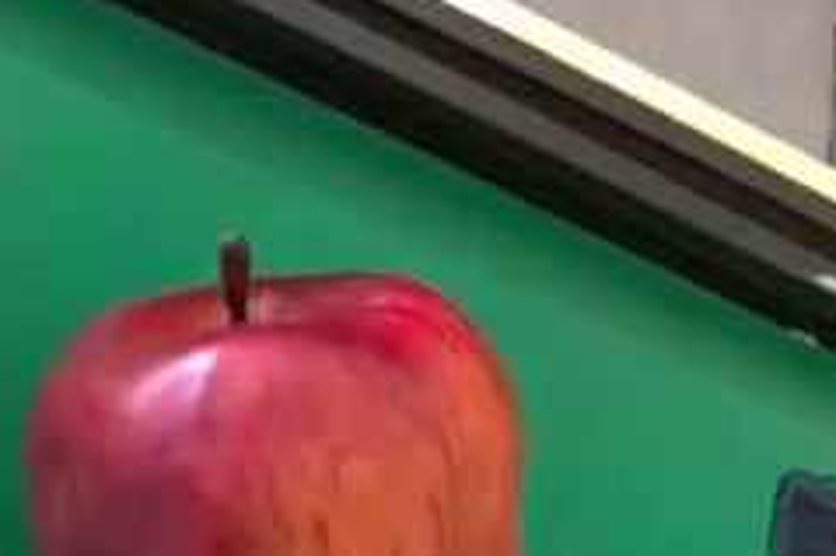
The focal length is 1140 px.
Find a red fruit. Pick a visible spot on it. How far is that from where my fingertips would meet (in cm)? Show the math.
Where the fingertips would meet: pixel (387, 520), depth ≈ 11.0 cm
Red fruit: pixel (278, 428), depth ≈ 12.8 cm
Forward = object depth − fingertip depth = 12.8 − 11.0 = 1.8 cm
Right of the fingertips ≈ -1.1 cm
Down from the fingertips ≈ -0.7 cm
Distance = √(forward² + right² + down²) = √(1.8² + (-1.1)² + (-0.7)²) = 2.2 cm
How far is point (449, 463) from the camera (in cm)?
13.2
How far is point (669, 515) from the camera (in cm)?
21.0
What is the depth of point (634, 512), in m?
0.209
